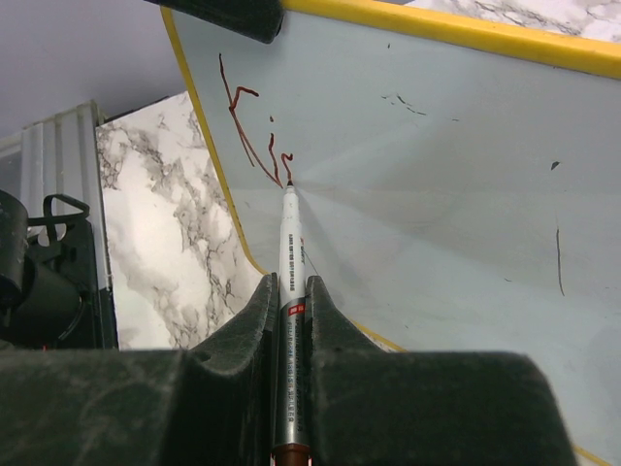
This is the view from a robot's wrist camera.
Please tell me whether the white marker at pixel (289,248) or point (176,193) is farther from the camera.
A: the white marker at pixel (289,248) B: point (176,193)
=> B
Which is the more faraway one, point (264,334) or point (180,303)?
A: point (180,303) B: point (264,334)
=> A
Which lies at a shorter distance from the camera: point (411,406) or point (157,202)?
A: point (411,406) B: point (157,202)
=> A
Answer this for the image: point (12,169) closer to the camera than point (183,441)?
A: No B: Yes
=> A
